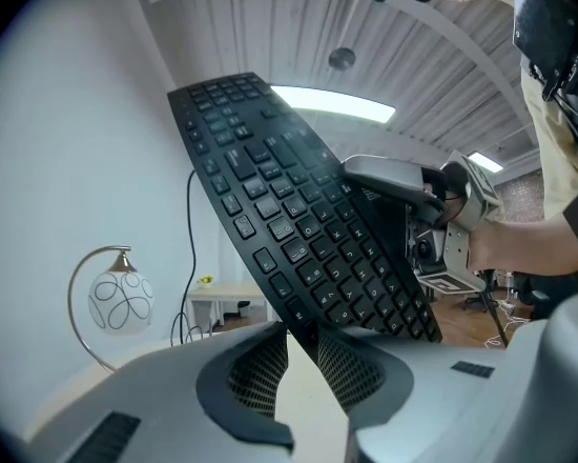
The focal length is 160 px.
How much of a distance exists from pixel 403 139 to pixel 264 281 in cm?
322.0

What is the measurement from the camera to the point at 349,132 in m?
2.062

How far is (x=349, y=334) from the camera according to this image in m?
0.061

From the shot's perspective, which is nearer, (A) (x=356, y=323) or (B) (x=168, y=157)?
(A) (x=356, y=323)

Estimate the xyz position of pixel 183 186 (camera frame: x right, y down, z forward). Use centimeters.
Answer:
(-120.9, -52.0, 163.9)

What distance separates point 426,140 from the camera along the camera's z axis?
82.25 inches

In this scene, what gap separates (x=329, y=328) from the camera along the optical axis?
0.071 m

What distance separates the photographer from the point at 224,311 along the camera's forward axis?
103.64 inches

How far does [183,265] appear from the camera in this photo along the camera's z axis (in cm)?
160.0

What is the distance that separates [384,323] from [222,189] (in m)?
0.166

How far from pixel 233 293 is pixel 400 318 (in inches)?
72.34

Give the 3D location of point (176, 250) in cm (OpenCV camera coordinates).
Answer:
(-118.5, 18.7, 148.6)

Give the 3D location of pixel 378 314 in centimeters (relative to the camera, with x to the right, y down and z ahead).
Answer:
(7.2, 6.7, 10.7)

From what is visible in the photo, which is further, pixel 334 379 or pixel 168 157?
pixel 168 157

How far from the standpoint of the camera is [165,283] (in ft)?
4.104

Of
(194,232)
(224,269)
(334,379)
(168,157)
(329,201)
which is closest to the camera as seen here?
(334,379)

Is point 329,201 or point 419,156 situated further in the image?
point 419,156

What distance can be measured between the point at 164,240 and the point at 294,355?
1.485 m

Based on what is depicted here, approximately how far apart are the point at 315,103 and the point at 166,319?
2.320 meters

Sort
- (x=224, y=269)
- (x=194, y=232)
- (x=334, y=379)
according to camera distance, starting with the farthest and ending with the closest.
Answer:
(x=224, y=269), (x=194, y=232), (x=334, y=379)

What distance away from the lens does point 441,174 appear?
0.116 metres

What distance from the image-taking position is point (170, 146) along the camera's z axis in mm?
1309

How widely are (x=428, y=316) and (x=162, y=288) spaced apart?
1733 millimetres
